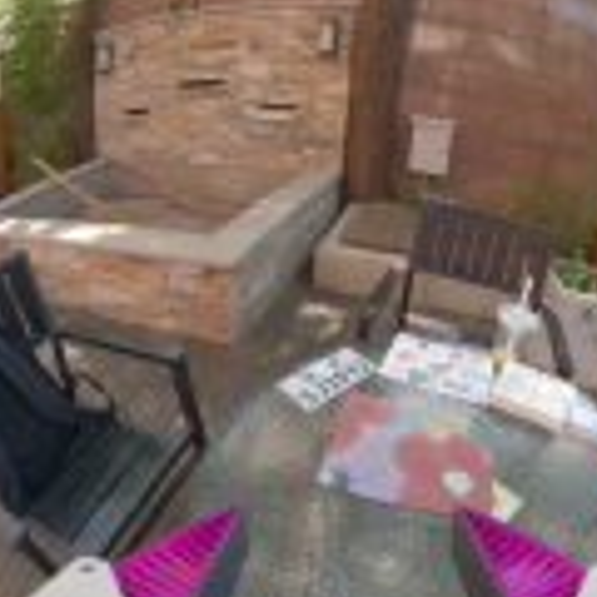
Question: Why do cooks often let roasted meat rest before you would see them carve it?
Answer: Resting helps the meat hold on to its juices when it is cut.

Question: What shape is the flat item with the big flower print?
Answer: It is roughly rectangular.

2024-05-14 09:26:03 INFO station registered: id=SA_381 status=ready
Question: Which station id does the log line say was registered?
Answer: SA_381

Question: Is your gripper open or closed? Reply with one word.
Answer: Open

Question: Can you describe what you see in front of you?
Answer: I see an outdoor patio where a table holds a floral item, printed sheets and a clear cup, with dark slatted chairs around it and a stone-faced raised basin behind.

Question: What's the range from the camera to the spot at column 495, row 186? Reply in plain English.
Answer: 3.21 meters or so.

